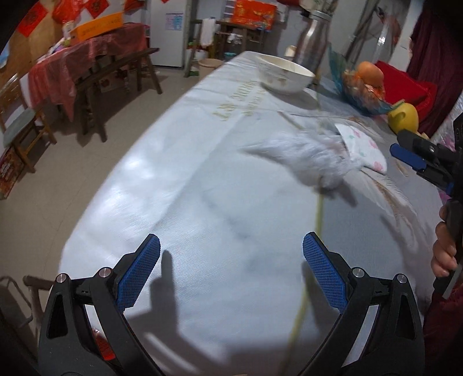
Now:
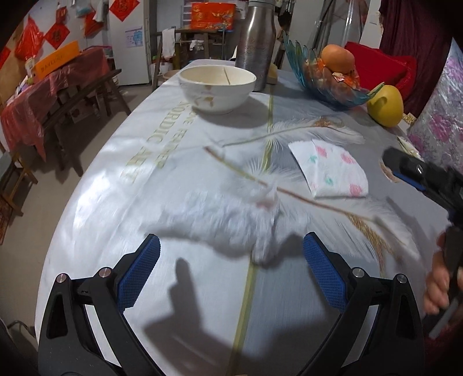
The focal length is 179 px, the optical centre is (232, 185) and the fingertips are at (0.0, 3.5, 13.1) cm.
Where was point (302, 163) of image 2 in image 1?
[344, 137]
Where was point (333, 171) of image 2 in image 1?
[364, 149]
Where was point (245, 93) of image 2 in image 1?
[305, 83]
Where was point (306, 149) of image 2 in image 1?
[346, 129]
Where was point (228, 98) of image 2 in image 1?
[295, 83]
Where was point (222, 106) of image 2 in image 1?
[289, 88]
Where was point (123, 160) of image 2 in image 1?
[213, 105]
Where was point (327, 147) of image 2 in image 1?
[360, 132]
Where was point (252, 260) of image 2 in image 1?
[321, 186]
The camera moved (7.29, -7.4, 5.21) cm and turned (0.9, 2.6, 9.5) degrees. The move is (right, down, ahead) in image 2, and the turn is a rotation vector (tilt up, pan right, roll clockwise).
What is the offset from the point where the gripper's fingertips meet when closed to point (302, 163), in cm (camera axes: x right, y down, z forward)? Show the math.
Same point in image 1: (344, 137)
Lens distortion: too large to triangulate
Estimated depth ≈ 19.4 cm
Right of the camera ≈ 8.1 cm
Down from the camera ≈ -2.6 cm
Offset = (right, down, depth) - fingertips = (8.1, -2.6, 19.4) - (0.0, 3.5, 13.1) = (8.1, -6.1, 6.3) cm
Between the fingers? no
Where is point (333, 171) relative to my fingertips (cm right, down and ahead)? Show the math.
Same point in image 1: (364, 149)
Lens distortion: too large to triangulate
Estimated depth ≈ 18.5 cm
Right of the camera ≈ 11.8 cm
Down from the camera ≈ -1.7 cm
Offset = (right, down, depth) - fingertips = (11.8, -1.7, 18.5) - (0.0, 3.5, 13.1) = (11.8, -5.2, 5.4) cm
Between the fingers? no
